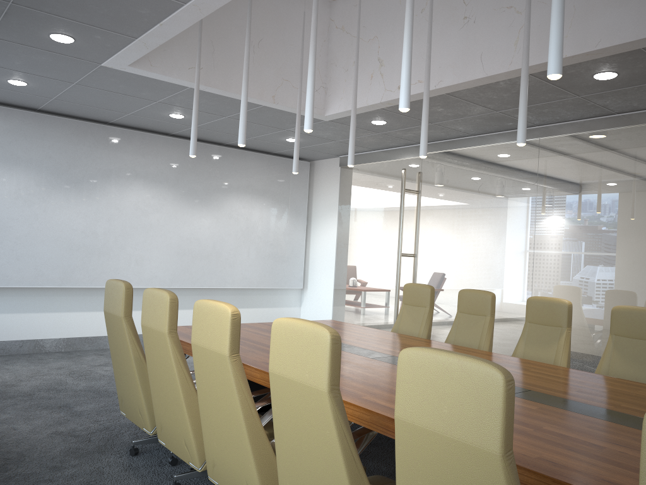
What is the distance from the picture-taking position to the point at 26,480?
12.8 ft

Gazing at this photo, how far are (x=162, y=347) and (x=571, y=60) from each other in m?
4.11

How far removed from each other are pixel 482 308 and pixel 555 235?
199 cm

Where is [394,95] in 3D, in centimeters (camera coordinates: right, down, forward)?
(82, -168, 637)

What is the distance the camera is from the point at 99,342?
872cm

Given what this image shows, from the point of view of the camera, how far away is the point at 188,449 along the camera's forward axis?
3.60 metres

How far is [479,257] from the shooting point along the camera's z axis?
793cm

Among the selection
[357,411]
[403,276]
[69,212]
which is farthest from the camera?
[403,276]

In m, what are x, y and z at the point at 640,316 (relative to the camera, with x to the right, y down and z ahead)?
(2.60, 0.60, 4.58)

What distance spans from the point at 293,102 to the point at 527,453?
5.48 meters

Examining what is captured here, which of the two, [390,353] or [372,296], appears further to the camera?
[372,296]

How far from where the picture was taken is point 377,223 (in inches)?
377

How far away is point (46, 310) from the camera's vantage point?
325 inches

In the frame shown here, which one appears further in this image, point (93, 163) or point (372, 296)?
point (372, 296)

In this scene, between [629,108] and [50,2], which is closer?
[50,2]

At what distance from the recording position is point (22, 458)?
4281 millimetres

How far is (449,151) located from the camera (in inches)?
333

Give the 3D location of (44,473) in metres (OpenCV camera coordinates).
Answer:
(-2.01, 1.67, 4.03)

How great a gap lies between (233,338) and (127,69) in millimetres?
4049

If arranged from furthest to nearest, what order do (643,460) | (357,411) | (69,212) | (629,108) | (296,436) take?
1. (69,212)
2. (629,108)
3. (357,411)
4. (296,436)
5. (643,460)

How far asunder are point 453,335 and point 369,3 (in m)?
4.05

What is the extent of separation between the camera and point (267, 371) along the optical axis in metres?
3.74

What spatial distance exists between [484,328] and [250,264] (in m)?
5.40
